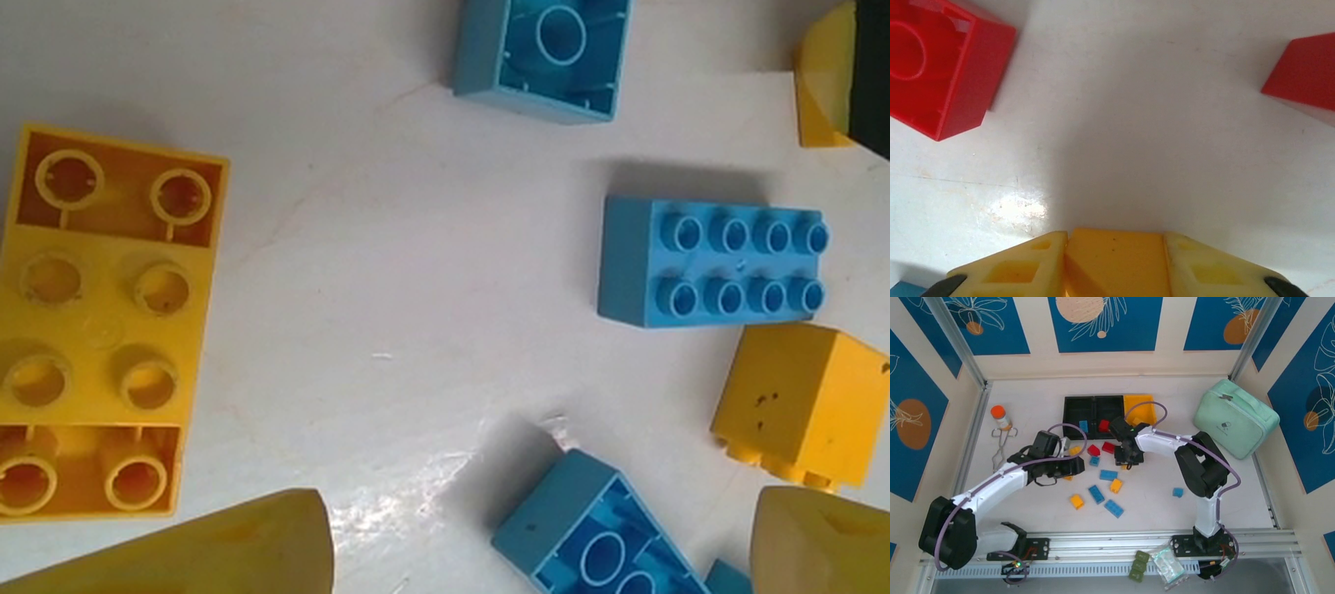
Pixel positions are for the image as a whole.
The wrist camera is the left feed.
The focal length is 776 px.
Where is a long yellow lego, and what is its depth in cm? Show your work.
Location: (85, 330)
Endpoints: (66, 517), (127, 144)
Span in the image = sqrt((127 - 66)^2 + (517 - 144)^2) = 378 px
Real span: about 6.2 cm
Distance = focal length * real span / span in the image = 776 * 6.2 / 378 = 12.7 cm
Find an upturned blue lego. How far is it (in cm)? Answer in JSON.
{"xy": [626, 577], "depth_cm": 18.6}
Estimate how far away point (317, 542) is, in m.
0.089
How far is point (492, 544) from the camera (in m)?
0.186
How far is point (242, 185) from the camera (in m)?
0.154
